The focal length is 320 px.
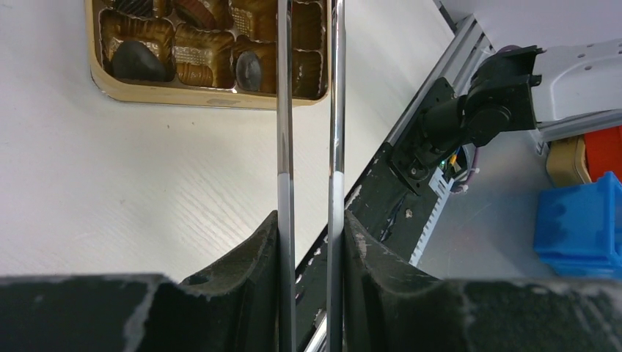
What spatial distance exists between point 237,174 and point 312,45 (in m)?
0.134

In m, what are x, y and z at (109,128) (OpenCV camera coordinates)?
(-0.158, -0.037, 0.240)

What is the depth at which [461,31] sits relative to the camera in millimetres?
568

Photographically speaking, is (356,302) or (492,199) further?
(492,199)

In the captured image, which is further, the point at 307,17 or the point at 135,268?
the point at 307,17

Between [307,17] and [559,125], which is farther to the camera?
[559,125]

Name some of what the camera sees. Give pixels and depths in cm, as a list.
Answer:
- tin (205, 97): 24.6 cm
- blue box (579, 221): 52.7 cm

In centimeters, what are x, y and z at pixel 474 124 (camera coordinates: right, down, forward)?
(17.7, -5.9, 35.4)

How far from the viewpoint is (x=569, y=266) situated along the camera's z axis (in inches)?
20.99

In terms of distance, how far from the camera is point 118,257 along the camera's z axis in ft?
0.751

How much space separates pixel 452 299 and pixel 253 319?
0.143ft

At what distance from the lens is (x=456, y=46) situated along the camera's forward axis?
1.794 ft

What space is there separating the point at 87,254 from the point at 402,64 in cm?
42.7

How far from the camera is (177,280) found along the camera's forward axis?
247 millimetres

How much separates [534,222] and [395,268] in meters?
0.636

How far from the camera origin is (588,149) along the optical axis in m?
0.617

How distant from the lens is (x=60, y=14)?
9.26 inches

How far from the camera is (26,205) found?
206 millimetres
